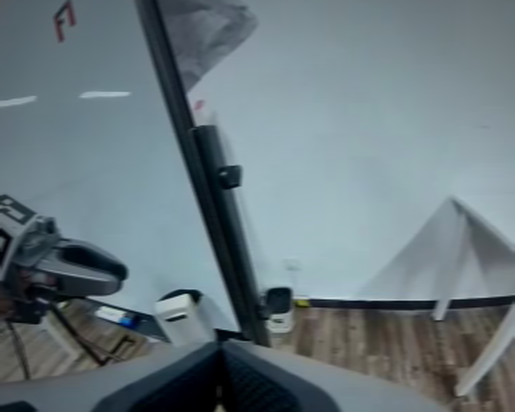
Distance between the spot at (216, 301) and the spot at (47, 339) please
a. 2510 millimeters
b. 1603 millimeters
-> a. 2510 millimeters
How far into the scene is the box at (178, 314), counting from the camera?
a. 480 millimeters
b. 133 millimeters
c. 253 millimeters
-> c. 253 millimeters
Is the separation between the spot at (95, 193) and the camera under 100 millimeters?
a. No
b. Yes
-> a. No
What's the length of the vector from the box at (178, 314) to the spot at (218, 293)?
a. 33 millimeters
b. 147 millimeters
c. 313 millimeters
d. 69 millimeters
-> d. 69 millimeters
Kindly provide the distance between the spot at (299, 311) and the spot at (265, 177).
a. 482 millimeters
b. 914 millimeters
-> b. 914 millimeters
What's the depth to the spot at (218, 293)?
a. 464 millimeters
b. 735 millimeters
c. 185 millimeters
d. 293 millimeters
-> d. 293 millimeters
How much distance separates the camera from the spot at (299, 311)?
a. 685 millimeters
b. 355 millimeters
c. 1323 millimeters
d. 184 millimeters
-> c. 1323 millimeters
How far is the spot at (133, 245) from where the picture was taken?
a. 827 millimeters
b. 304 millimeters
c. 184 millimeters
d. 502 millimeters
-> b. 304 millimeters
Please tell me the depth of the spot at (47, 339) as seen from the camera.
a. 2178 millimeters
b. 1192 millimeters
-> b. 1192 millimeters
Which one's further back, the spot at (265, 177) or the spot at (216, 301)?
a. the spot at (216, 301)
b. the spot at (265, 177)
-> b. the spot at (265, 177)
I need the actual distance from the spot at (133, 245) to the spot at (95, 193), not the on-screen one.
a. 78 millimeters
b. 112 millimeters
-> b. 112 millimeters
